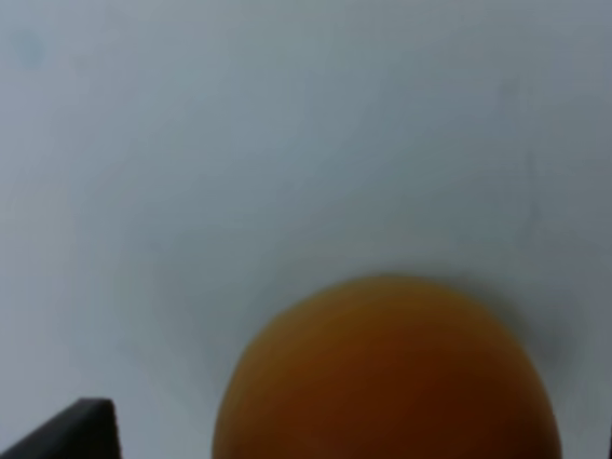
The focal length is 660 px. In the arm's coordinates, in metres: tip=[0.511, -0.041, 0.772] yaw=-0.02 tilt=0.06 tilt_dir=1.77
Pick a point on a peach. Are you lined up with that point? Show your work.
Peach: at (386, 400)
Going straight down, the gripper lands at: (360, 418)
Gap right in the picture ≈ 0.005 m
Gap up in the picture ≈ 0.002 m
Picture right, in the arm's axes = (cos(yaw), sin(yaw)) = (cos(-0.02), sin(-0.02)) = (1.000, -0.020)
Picture up, in the arm's axes = (-sin(yaw), cos(yaw)) = (0.020, 1.000)
Move = gap right * picture right + gap up * picture up = 0.005 * (1.000, -0.020) + 0.002 * (0.020, 1.000) = (0.005, 0.002) m
Goal = tip + move = (0.511, -0.041) + (0.005, 0.002) = (0.516, -0.039) m
Distance to move = sqrt(0.005^2 + 0.002^2) = 0.005 m
Lined up (within 0.02 m)? 0.005 < 0.02, so yes
